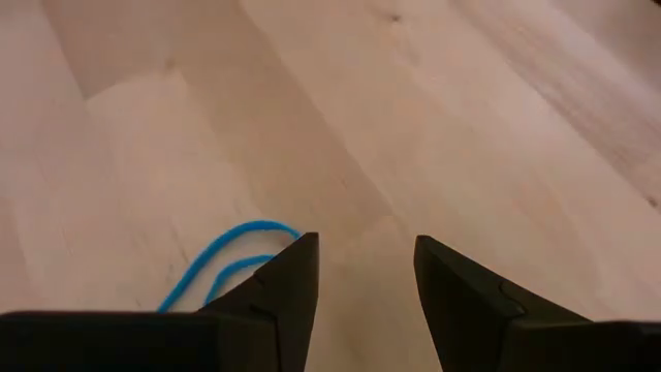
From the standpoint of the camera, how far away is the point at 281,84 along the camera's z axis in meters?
0.167

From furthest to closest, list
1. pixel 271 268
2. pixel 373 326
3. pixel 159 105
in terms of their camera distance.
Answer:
pixel 159 105 → pixel 373 326 → pixel 271 268

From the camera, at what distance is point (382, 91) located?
16.5 cm

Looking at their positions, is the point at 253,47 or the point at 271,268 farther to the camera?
the point at 253,47

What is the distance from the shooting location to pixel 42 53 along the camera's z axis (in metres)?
0.176

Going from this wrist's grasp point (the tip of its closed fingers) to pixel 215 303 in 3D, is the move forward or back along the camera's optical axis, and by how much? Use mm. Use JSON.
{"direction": "back", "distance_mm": 46}

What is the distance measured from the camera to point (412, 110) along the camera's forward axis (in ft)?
0.529

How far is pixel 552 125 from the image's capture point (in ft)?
0.516

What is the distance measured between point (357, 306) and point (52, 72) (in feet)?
0.632

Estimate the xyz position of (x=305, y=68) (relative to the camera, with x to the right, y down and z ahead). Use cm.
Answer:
(-1.5, -6.2, 17.0)

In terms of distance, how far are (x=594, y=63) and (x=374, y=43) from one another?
113mm

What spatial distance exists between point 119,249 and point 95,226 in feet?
0.052

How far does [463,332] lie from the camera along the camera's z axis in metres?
0.074

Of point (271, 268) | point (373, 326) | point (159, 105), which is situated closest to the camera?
point (271, 268)

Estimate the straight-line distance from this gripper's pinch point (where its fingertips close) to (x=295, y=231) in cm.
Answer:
4.0

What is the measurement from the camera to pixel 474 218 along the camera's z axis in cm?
14.2

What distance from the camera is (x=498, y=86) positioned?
0.543 ft

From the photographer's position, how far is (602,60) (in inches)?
6.72

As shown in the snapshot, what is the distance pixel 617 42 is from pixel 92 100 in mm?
272

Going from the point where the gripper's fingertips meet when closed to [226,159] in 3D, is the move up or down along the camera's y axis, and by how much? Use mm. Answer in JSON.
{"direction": "up", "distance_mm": 33}

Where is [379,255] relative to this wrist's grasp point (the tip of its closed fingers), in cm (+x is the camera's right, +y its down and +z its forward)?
(0.9, 0.8, 2.7)

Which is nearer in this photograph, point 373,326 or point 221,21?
point 373,326

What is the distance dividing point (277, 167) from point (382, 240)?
2.22 inches

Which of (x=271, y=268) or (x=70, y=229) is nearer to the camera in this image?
(x=271, y=268)

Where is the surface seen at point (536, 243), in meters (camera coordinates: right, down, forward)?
(0.084, 0.022, 0.138)

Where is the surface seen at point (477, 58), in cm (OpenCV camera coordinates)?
(7.4, -6.8, 17.2)
